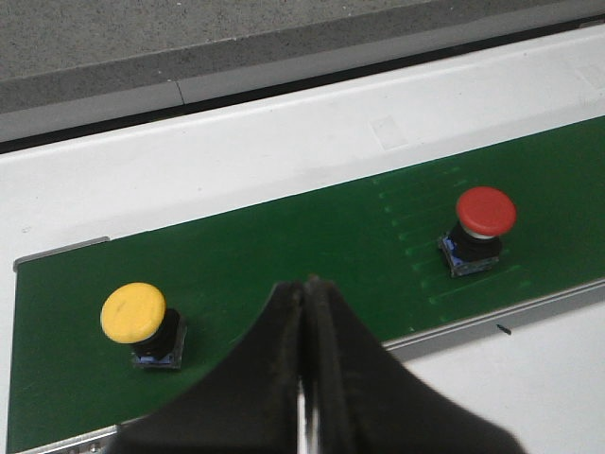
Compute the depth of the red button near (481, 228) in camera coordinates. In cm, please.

Approximately 31.7 centimetres.

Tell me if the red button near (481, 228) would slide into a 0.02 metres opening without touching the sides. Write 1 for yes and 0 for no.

0

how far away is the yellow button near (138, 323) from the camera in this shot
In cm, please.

Approximately 28.7 centimetres.

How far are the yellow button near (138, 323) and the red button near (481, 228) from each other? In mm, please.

Approximately 232 millimetres.

